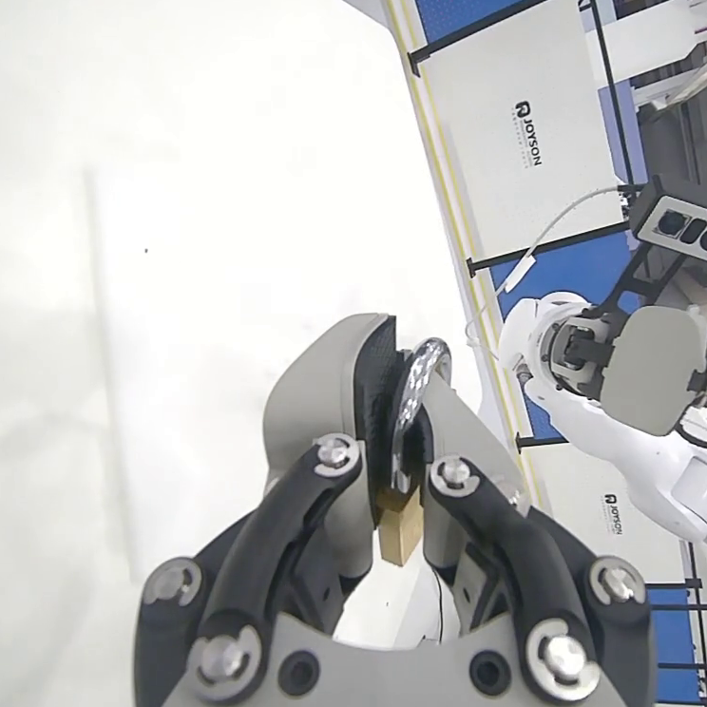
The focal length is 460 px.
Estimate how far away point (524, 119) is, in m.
2.812
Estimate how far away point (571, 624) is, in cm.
6.1
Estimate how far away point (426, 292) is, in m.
0.608
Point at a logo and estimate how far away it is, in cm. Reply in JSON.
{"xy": [525, 130], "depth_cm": 283.5}
